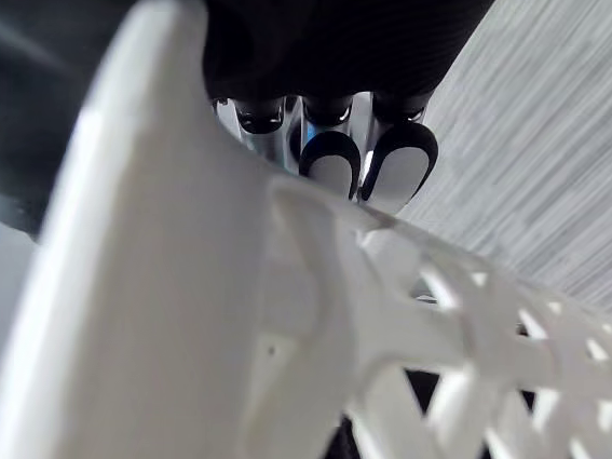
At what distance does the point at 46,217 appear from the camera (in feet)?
0.143

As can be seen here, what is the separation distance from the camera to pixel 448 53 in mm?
76

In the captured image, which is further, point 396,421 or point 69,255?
point 396,421

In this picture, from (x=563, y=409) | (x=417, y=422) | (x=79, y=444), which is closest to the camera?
(x=79, y=444)

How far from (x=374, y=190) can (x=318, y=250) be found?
0.055 metres

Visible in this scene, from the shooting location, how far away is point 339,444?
0.072 meters

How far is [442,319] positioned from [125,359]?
94 mm

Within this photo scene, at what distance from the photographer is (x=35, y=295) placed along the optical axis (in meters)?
0.036

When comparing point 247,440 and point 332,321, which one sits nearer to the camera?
point 247,440

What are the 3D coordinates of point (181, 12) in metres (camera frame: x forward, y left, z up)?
(0.036, 0.014, 0.024)

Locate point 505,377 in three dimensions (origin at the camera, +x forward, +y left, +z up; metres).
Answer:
(0.111, -0.067, -0.050)

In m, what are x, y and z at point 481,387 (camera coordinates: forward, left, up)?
(0.103, -0.055, -0.049)

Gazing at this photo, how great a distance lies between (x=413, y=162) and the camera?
12.1 cm

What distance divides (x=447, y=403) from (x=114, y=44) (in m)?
0.113

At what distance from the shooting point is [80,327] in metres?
0.036

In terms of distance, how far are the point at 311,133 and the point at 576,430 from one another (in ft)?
0.473

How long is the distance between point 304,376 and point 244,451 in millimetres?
14

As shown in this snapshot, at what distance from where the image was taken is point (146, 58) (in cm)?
4.0

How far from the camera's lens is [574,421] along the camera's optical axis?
0.401 ft

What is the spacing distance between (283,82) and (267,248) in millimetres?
33

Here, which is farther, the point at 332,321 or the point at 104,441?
the point at 332,321

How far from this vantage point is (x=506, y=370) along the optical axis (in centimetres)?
11.3

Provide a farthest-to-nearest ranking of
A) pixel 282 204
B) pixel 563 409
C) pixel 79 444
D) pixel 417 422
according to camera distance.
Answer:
pixel 563 409 → pixel 417 422 → pixel 282 204 → pixel 79 444
